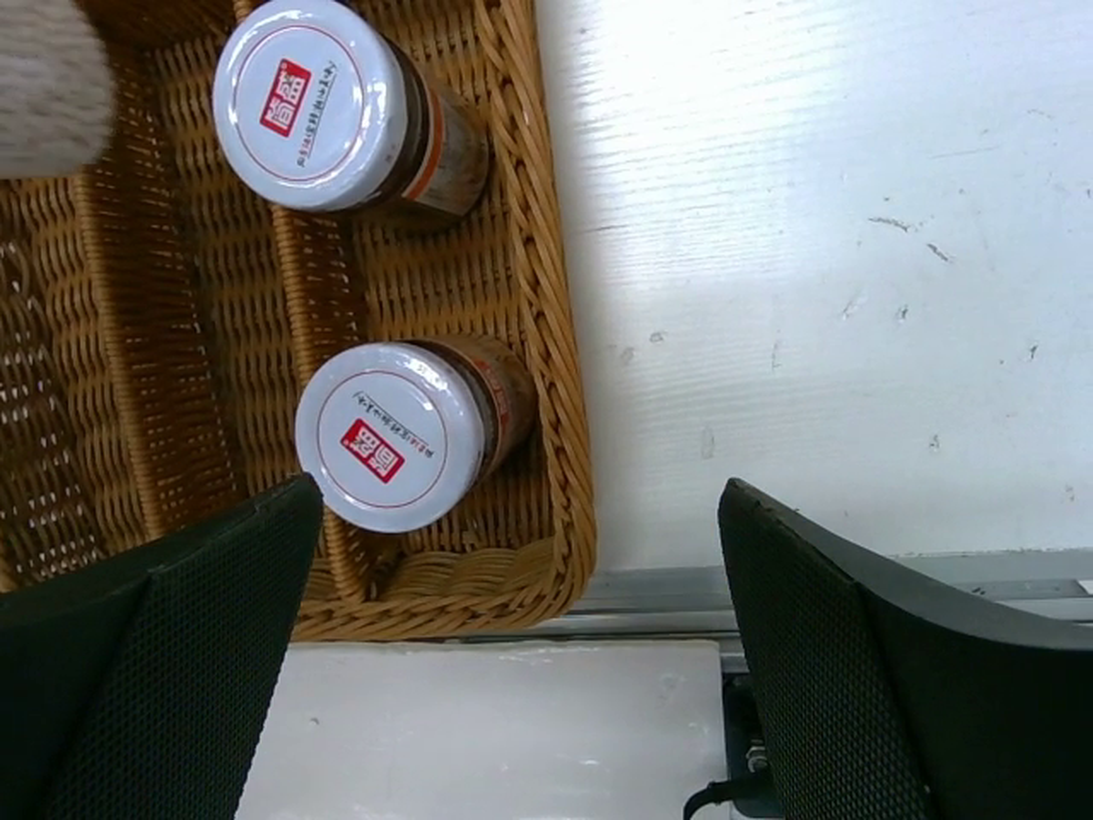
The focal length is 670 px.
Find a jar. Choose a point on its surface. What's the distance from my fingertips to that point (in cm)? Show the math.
Where the fingertips would meet: at (518, 494), depth ≈ 14.9 cm
Jar: at (403, 422), depth ≈ 20.9 cm
Ahead = object depth - fingertip depth = 20.9 - 14.9 = 6.0 cm
Right of the fingertips ≈ -3.8 cm
Down from the fingertips ≈ -1.6 cm
Straight-line distance = sqrt(ahead^2 + right^2 + down^2) = sqrt(6.0^2 + (-3.8)^2 + (-1.6)^2) = 7.3 cm
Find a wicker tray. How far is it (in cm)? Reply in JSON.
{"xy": [173, 306], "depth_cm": 30.8}
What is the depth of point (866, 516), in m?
0.287
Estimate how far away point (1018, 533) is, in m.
0.276
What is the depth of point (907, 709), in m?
0.073
